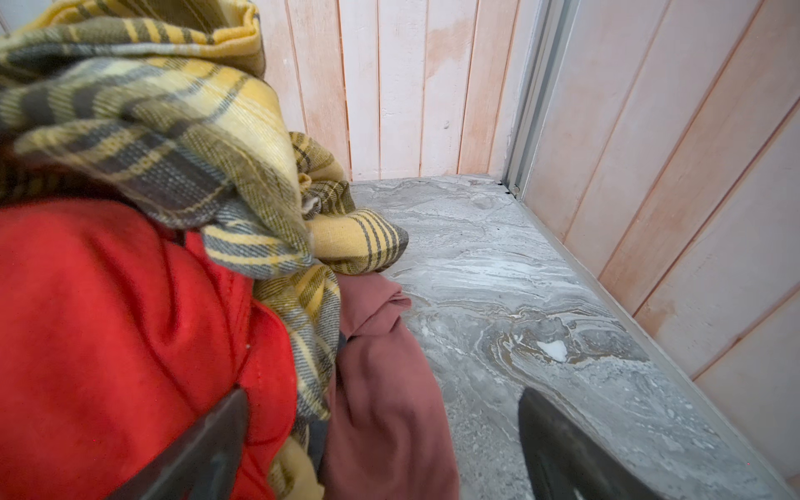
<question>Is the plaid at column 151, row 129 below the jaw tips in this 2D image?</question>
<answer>No.</answer>
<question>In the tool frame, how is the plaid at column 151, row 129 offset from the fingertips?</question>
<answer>It's 65 millimetres to the left, 79 millimetres up and 25 millimetres forward in the gripper's frame.</answer>
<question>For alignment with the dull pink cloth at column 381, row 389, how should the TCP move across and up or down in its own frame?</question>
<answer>Right by 1 millimetre / down by 71 millimetres.</answer>
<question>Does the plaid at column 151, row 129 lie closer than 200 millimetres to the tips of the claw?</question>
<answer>Yes.</answer>
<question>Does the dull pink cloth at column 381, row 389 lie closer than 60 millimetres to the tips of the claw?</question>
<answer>No.</answer>
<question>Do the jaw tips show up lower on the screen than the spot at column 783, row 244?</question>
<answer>Yes.</answer>
